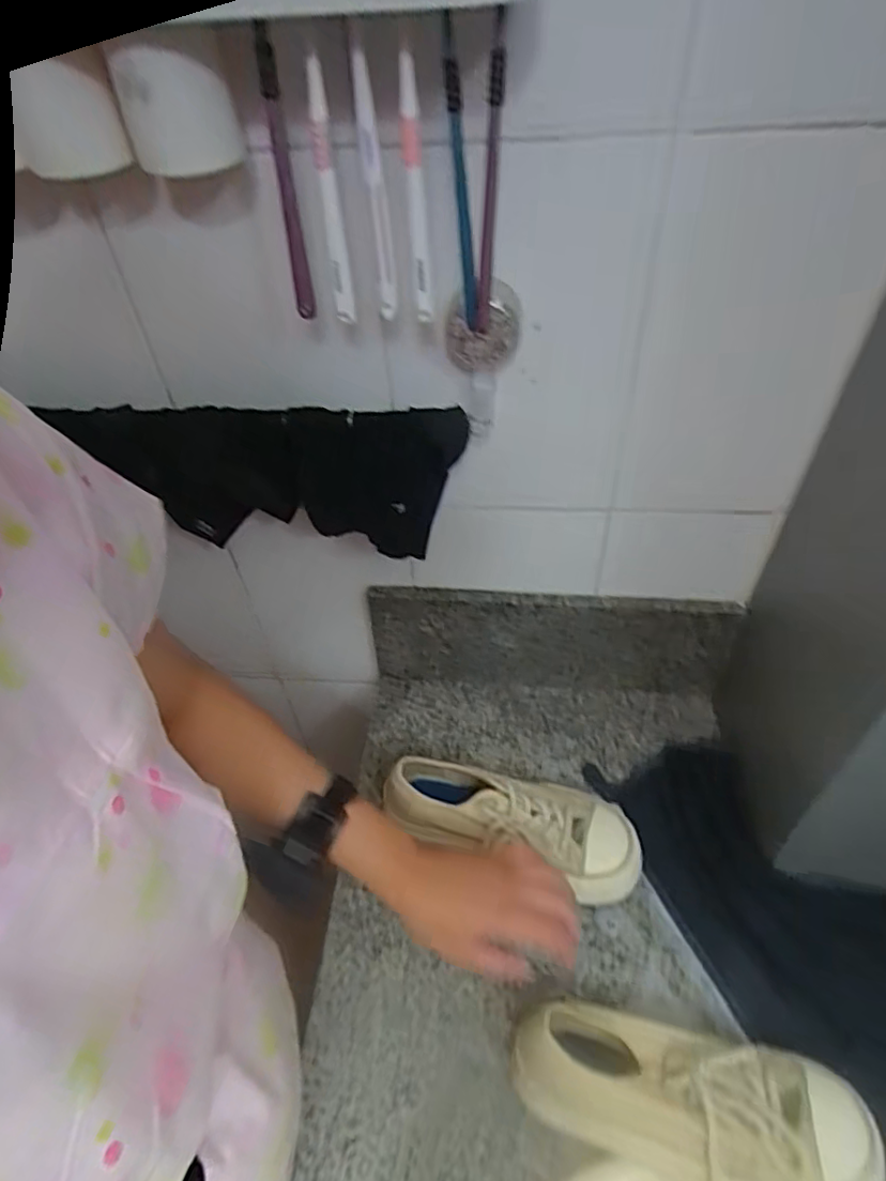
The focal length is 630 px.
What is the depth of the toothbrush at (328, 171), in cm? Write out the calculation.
Opposite edges: (308, 51), (347, 324)
Actual size across the line of sight ≈ 17.0 cm
Size in pixels = √((347 - 308)² + (324 - 51)²) = 276 px
Distance = focal length × actual size / size in pixels = 630 × 17.0 / 276 = 38.8 cm
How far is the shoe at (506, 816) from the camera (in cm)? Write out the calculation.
Opposite edges: (391, 768), (640, 873)
Actual size across the line of sight ≈ 27.0 cm
Size in pixels = √((640 - 391)² + (873 - 768)²) = 270 px
Distance = focal length × actual size / size in pixels = 630 × 27.0 / 270 = 63.0 cm
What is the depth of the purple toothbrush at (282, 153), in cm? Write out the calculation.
Opposite edges: (259, 20), (309, 321)
Actual size across the line of sight ≈ 18.7 cm
Size in pixels = √((309 - 259)² + (321 - 20)²) = 305 px
Distance = focal length × actual size / size in pixels = 630 × 18.7 / 305 = 38.6 cm
